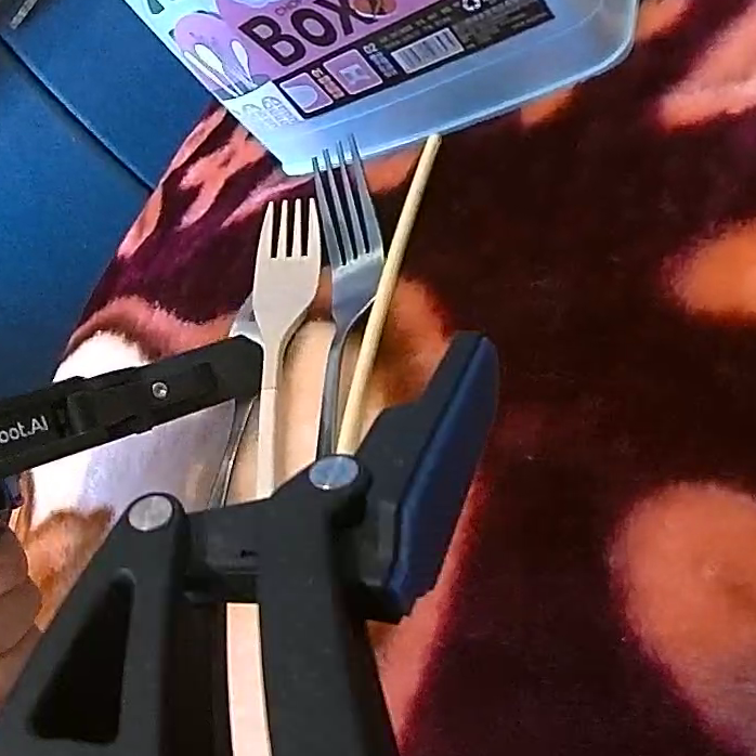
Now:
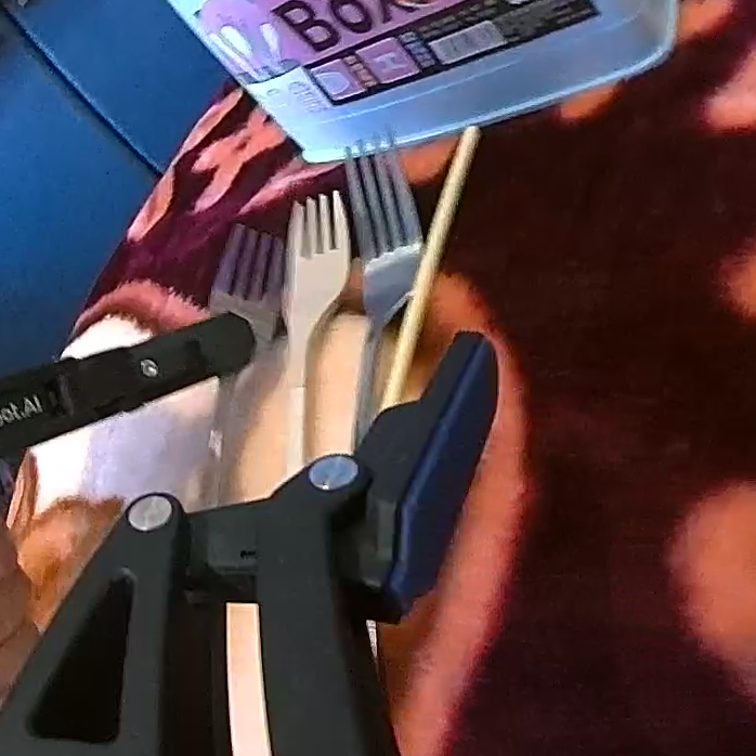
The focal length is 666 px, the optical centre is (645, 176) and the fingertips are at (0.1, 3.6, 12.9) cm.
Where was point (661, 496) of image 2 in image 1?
[605, 498]
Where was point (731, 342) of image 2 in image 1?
[677, 342]
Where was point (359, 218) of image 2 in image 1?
[326, 228]
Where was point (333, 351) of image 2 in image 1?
[305, 357]
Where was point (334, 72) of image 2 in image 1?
[302, 85]
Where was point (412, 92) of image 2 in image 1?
[378, 103]
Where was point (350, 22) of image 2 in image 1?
[313, 35]
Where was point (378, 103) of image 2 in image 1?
[347, 115]
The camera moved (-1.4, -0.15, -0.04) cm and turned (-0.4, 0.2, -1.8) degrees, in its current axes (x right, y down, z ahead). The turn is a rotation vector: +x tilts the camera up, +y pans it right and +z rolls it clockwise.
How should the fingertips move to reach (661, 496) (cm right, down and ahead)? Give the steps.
Same point in image 1: (605, 498)
Lens distortion: too large to triangulate
Depth ≈ 12.4 cm
Right of the camera ≈ 0.3 cm
Down from the camera ≈ 6.5 cm
From the fingertips = (right, down, depth) - fingertips = (0.3, 6.5, 12.4) - (0.1, 3.6, 12.9) = (0.2, 2.9, -0.5) cm
If I closed now, would that point be between the fingertips? no
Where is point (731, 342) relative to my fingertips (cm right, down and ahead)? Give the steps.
Same point in image 1: (677, 342)
Lens distortion: small
Without the rotation = (677, 342) rotated by (0.4, -0.2, 1.8) degrees = (669, 338)
Parallax in x = 669 - 731 = -62 px
Pixels from centre = 669 - 645 = 24 px
Depth = (focal length · move right - pixels from centre · move ahead) / parallax = (666 · (-1.4) - 24 · (-0.04)) / (-62) = (-932.4 - (-0.96)) / (-62) = -931.44 / (-62) = 15.0 cm
Right of the camera ≈ 2.0 cm
Down from the camera ≈ 3.9 cm
From the fingertips = (right, down, depth) - fingertips = (2.0, 3.9, 15.0) - (0.1, 3.6, 12.9) = (1.9, 0.3, 2.1) cm
If I closed now, would that point be between the fingertips? no
